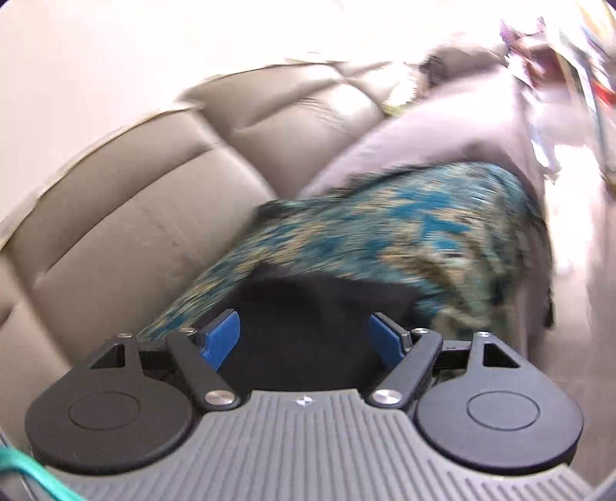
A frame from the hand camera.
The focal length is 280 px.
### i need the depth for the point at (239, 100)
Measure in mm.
~783 millimeters

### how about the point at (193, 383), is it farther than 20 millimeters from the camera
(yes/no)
yes

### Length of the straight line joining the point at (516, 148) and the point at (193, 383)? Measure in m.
~0.522 meters

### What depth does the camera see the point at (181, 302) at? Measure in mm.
~397 millimeters

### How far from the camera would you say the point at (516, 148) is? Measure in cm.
~36.2 centimeters

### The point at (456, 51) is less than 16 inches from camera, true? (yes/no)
no

